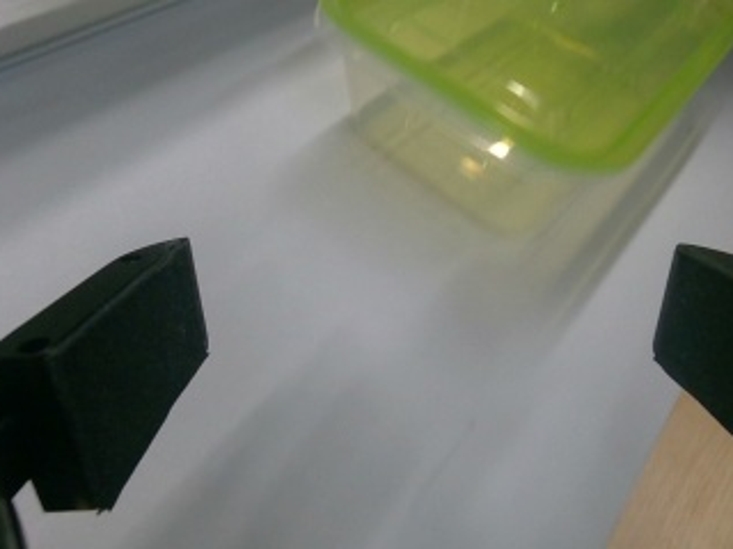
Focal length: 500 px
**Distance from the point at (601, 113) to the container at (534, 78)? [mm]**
33 millimetres

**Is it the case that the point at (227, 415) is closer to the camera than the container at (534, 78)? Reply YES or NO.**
YES

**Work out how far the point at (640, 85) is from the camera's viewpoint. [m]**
0.225 metres

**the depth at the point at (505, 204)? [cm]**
18.3 centimetres

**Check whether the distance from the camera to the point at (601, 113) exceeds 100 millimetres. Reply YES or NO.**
YES

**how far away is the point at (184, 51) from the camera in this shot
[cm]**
20.8 centimetres

